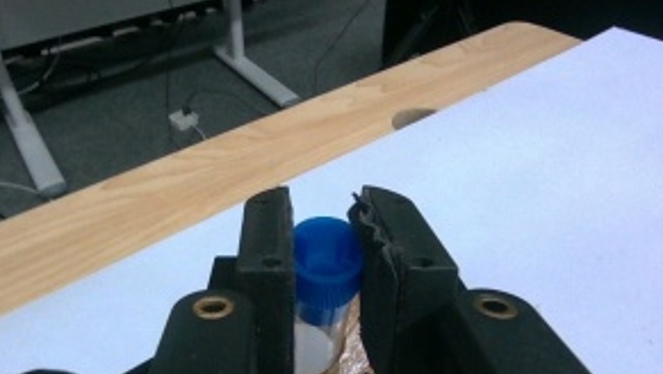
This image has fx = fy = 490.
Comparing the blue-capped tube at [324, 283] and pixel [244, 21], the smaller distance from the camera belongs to the blue-capped tube at [324, 283].
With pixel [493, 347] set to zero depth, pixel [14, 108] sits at 126.2 cm.
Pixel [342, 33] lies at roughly 202.3 cm from the camera.
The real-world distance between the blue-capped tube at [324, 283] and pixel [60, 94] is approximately 176.5 cm.
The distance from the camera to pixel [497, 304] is 7.4 cm.
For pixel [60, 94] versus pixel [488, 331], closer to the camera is pixel [488, 331].
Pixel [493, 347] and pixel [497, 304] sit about 1.2 cm from each other.
